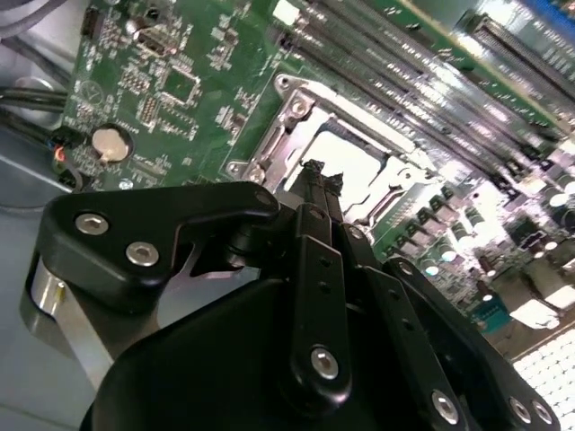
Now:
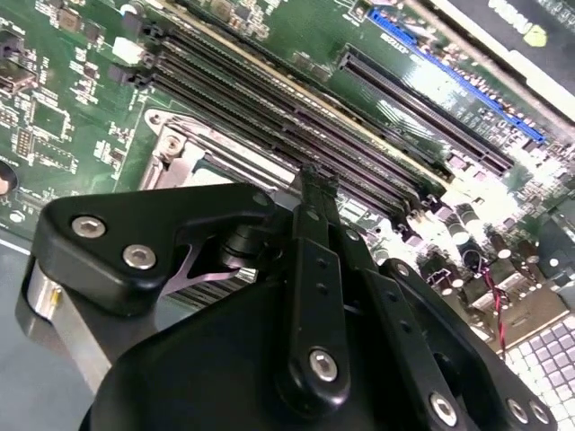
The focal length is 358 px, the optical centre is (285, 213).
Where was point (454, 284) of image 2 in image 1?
[547, 246]
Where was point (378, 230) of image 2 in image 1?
[476, 195]
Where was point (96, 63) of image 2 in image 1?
[237, 29]
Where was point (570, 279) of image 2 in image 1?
out of view
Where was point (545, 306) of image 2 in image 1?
out of view
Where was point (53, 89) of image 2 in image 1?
[190, 55]
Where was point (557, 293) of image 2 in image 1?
out of view
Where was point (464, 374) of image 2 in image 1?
on the gripper
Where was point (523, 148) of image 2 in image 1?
out of view
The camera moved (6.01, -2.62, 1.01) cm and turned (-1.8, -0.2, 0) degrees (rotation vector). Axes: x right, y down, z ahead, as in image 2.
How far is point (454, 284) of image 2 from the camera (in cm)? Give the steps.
In image 1: (547, 246)
Lens distortion: small
Corrected for the turn = (547, 246) rotated by (1.8, 0.2, 0) degrees = (548, 235)
Shift in x = 548 - 454 = 94 px
Pixels from centre = 548 - 285 = 263 px
Depth = (focal length · move right - pixels from centre · move ahead) / shift = (358 · 6.01 - 263 · 1.01) / 94 = (2151.58 - 265.63) / 94 = 1885.95 / 94 = 20.1 cm
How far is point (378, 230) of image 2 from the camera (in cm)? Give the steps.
In image 1: (476, 195)
Lens distortion: small
Corrected for the turn = (476, 195) rotated by (1.8, 0.2, 0) degrees = (478, 184)
Shift in x = 478 - 378 = 100 px
Pixels from centre = 478 - 285 = 193 px
Depth = (focal length · move right - pixels from centre · move ahead) / shift = (358 · 6.01 - 193 · 1.01) / 100 = (2151.58 - 194.93) / 100 = 1956.65 / 100 = 19.6 cm
